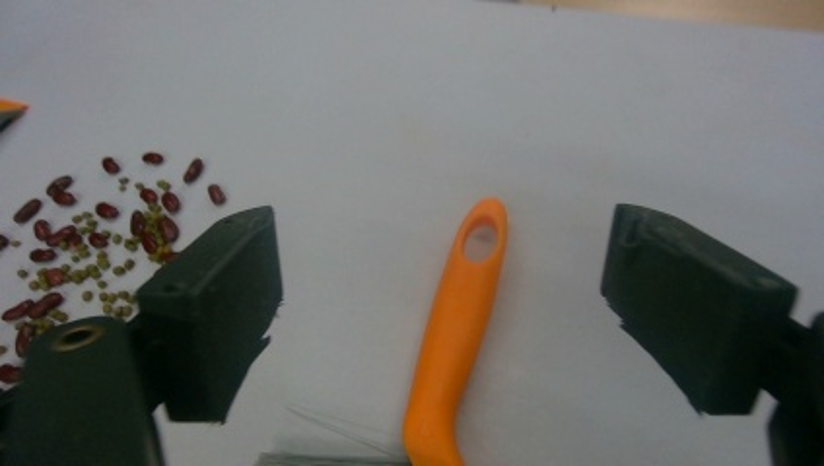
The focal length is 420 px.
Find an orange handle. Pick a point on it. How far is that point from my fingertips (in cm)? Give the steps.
Where the fingertips would meet: pixel (444, 265), depth ≈ 11.2 cm
Orange handle: pixel (465, 298), depth ≈ 17.4 cm
Forward = object depth - fingertip depth = 17.4 - 11.2 = 6.2 cm
Right of the fingertips ≈ 1.4 cm
Down from the fingertips ≈ 1.8 cm
Straight-line distance = √(forward² + right² + down²) = √(6.2² + 1.4² + 1.8²) = 6.6 cm
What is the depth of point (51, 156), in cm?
28.3
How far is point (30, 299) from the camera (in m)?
0.22
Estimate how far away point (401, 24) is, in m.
0.30
